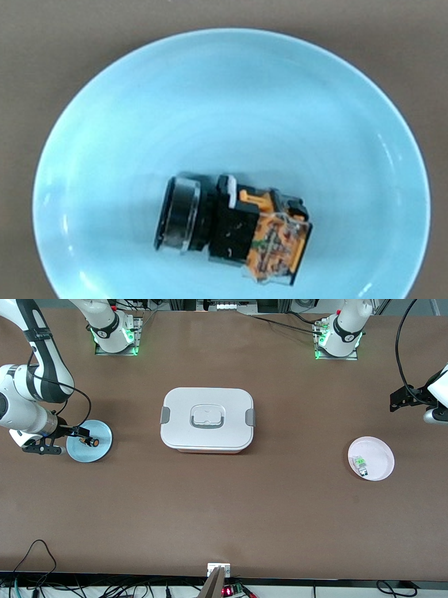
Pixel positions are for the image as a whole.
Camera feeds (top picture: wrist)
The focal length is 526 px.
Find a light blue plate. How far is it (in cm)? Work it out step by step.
Pixel: (119, 158)
Opposite edges: (33, 209), (429, 209)
Span in pixels = 429 - 33 = 396 px
Actual span ≈ 18.5 cm
Depth = focal length × actual span / span in pixels = 526 × 18.5 / 396 = 24.6 cm
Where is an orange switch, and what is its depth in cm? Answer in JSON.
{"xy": [238, 229], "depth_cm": 23.3}
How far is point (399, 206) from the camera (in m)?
0.25
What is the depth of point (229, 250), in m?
0.24
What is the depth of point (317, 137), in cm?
25.2
